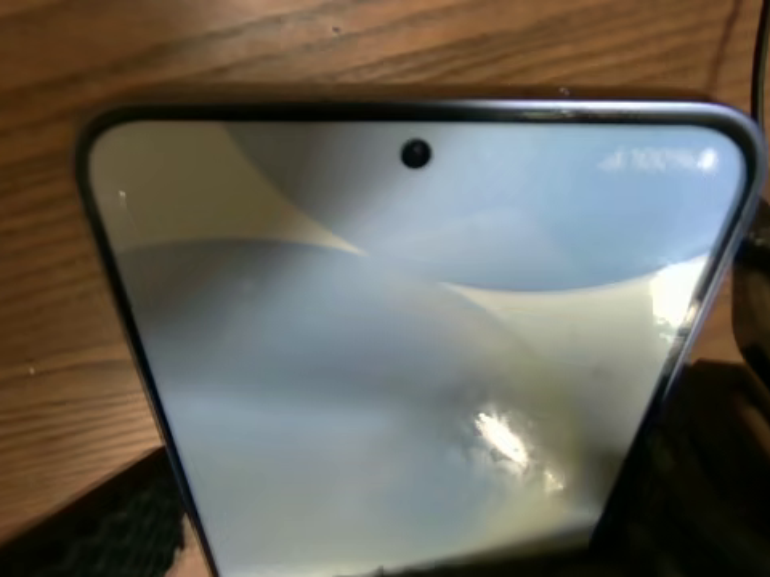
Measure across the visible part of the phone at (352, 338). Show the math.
Real span ~ 7.9 cm
Endpoints: (129, 342), (692, 333)
Span in pixels = sqrt((692 - 129)**2 + (342 - 333)**2) = 563 px
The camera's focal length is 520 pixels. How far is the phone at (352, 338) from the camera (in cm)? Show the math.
Distance = focal length * real span / span in pixels = 520 * 7.9 / 563 = 7.3 cm
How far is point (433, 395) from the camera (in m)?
0.078
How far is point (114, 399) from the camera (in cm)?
20.5
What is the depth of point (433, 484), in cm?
8.7
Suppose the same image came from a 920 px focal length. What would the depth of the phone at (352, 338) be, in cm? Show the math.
Distance = focal length * real span / span in pixels = 920 * 7.9 / 563 = 12.9 cm
